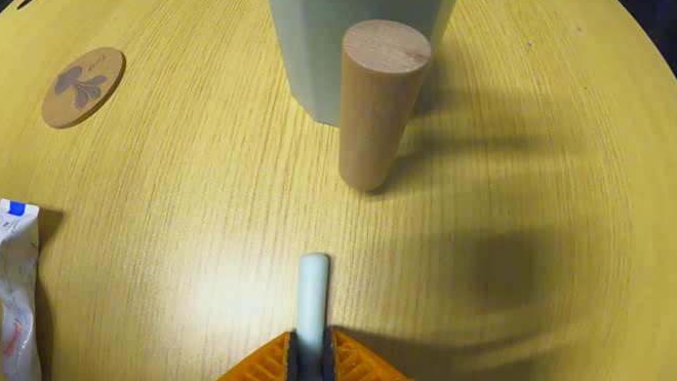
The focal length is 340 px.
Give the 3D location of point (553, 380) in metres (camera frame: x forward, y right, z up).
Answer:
(0.134, 0.135, -0.127)

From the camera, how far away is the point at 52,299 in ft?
0.461

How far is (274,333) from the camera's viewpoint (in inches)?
5.71

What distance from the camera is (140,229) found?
159 mm

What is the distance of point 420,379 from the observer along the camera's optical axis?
0.137m

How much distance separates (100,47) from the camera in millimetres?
209

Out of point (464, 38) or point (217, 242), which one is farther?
point (464, 38)

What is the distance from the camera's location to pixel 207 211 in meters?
0.164

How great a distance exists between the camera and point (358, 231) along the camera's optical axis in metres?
0.163

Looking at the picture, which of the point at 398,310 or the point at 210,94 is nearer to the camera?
the point at 398,310

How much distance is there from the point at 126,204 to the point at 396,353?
17.6 cm

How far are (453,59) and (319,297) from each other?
0.191 m

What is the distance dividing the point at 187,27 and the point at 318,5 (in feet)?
0.591

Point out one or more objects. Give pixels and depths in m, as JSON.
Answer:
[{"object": "desktop", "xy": [555, 161], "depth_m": 0.178}, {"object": "cup", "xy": [359, 12], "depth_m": 0.095}]

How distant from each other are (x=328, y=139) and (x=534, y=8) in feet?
0.891

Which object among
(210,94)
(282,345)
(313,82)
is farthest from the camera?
(210,94)

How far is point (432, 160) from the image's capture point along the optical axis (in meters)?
0.176

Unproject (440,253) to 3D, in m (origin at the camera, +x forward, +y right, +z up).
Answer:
(0.159, 0.053, -0.036)
